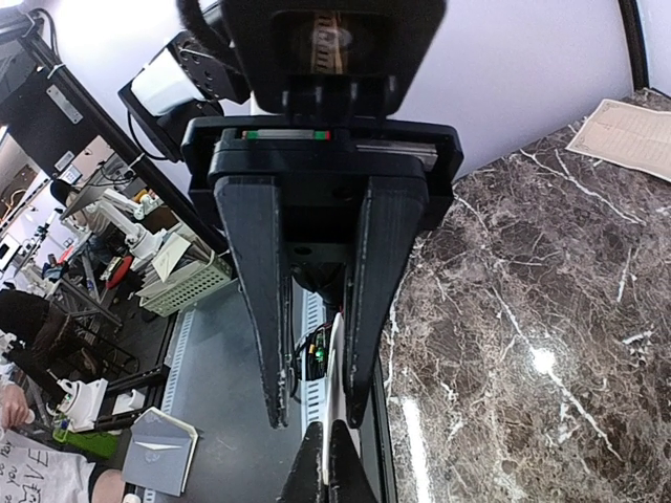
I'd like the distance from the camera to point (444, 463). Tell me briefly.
It's roughly 0.335 metres from the lens.
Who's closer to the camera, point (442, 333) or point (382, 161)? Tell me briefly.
Closer: point (382, 161)
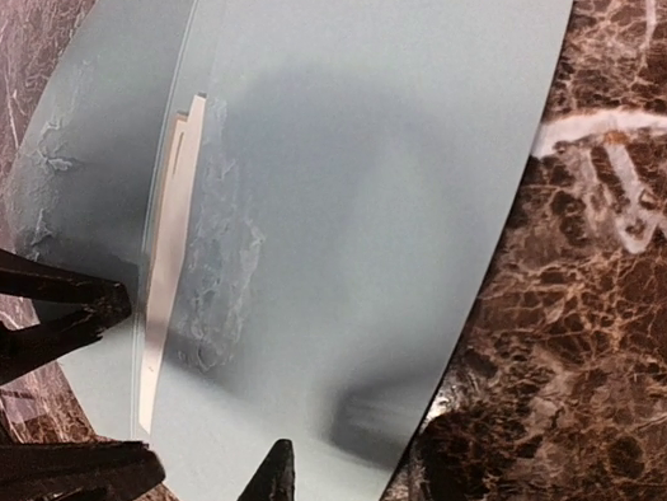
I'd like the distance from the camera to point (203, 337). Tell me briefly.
It's roughly 0.128 metres from the lens.
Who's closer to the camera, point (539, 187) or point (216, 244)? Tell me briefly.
Closer: point (539, 187)
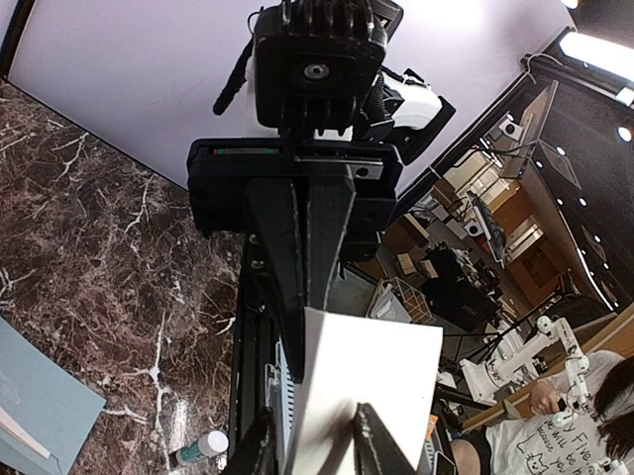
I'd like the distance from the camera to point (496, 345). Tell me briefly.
It's roughly 2.900 metres from the lens.
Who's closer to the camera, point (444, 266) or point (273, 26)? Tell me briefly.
Closer: point (273, 26)
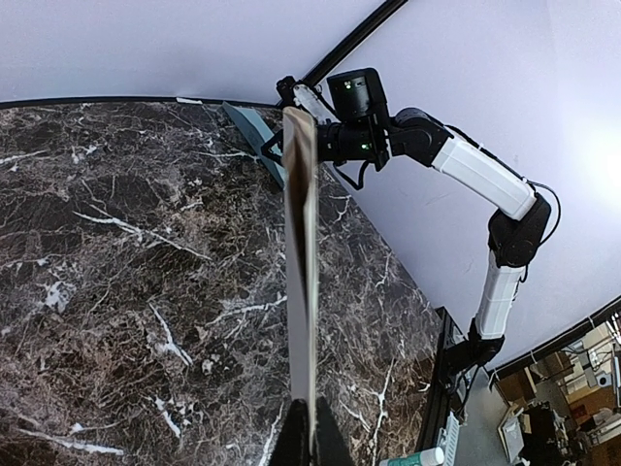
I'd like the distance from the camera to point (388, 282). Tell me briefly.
It's roughly 0.698 metres from the lens.
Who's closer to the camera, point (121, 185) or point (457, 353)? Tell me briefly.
Closer: point (121, 185)
